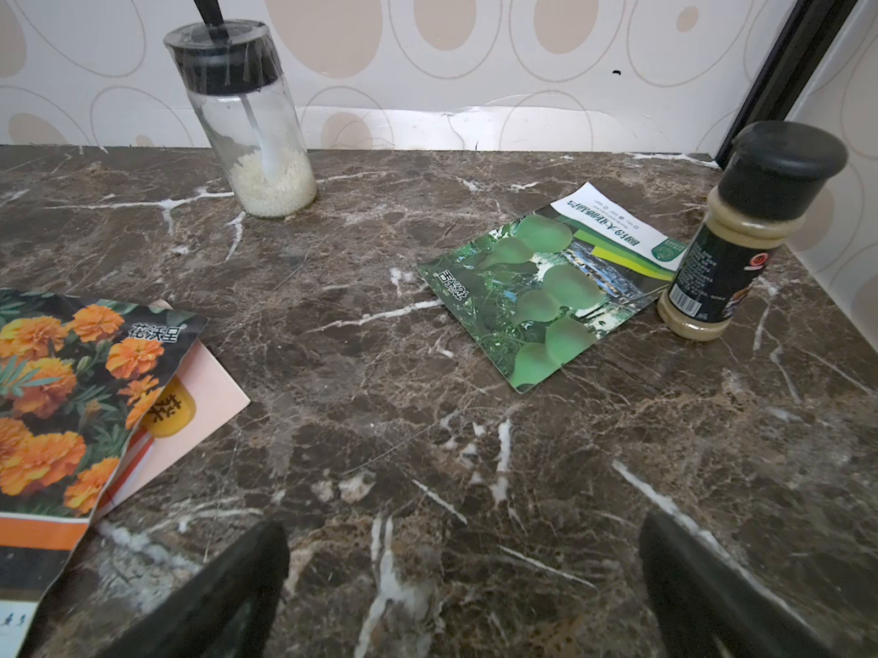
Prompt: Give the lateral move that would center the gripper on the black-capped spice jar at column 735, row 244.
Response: 5.2 inches right.

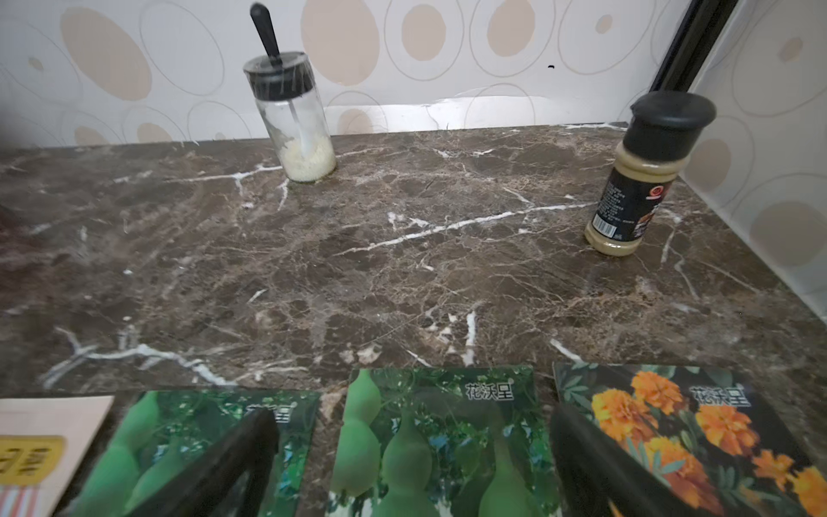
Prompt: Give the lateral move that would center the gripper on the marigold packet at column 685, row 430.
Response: 5.8 inches right.

